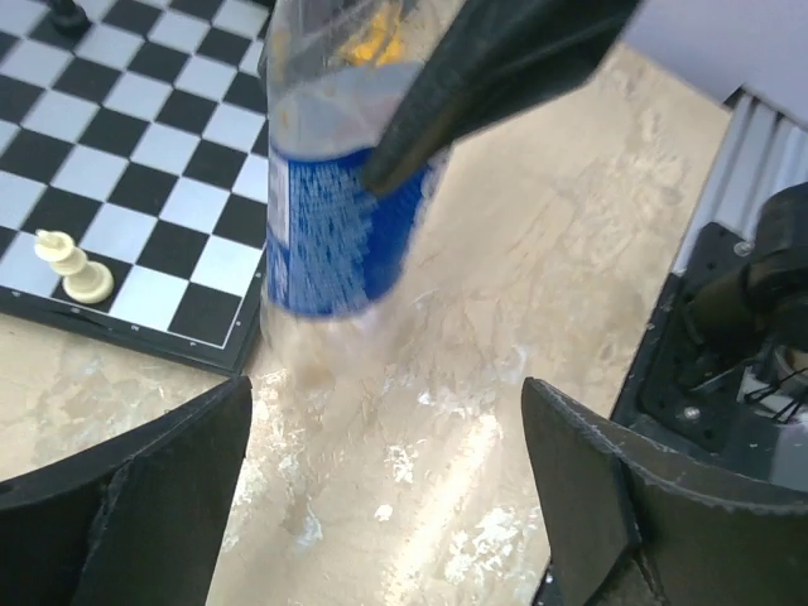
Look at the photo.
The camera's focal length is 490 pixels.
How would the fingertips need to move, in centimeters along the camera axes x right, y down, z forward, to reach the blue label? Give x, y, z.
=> [-1.5, -4.5, 0.4]
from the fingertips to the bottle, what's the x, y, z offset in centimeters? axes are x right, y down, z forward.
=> [-0.9, -8.2, -3.2]
